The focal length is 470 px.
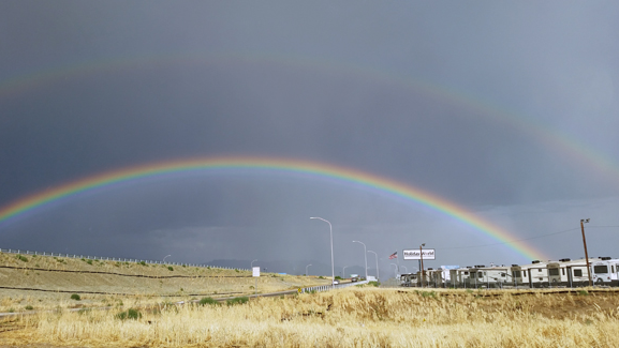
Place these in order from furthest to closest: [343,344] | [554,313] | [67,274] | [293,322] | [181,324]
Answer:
[67,274]
[554,313]
[293,322]
[181,324]
[343,344]

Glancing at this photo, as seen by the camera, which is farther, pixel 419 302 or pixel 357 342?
pixel 419 302

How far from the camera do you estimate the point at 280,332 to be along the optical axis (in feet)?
48.2

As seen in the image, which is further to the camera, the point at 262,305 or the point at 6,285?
the point at 6,285

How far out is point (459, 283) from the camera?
71.7m

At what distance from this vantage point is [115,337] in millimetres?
14838

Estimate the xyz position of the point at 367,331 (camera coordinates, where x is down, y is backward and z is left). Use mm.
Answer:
(5801, -17299, -2132)

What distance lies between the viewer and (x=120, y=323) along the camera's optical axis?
16.9 meters

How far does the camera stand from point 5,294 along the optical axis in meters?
53.1

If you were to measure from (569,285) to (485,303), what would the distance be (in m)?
25.7

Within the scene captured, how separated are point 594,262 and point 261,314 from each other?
52991mm

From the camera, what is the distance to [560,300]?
3557 cm

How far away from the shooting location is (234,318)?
2125 cm

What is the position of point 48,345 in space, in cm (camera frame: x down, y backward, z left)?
(502, -1378, 763)

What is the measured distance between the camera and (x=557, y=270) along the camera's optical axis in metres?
66.5

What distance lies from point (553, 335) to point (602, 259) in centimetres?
5798

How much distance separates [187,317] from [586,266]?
5942 cm

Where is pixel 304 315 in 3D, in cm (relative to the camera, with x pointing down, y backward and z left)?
(886, -2944, 33)

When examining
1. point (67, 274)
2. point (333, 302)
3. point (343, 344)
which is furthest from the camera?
point (67, 274)

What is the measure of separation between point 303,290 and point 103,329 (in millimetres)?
42848

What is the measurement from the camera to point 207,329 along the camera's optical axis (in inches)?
607

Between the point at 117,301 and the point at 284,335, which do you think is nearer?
the point at 284,335

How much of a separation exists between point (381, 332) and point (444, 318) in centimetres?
1299
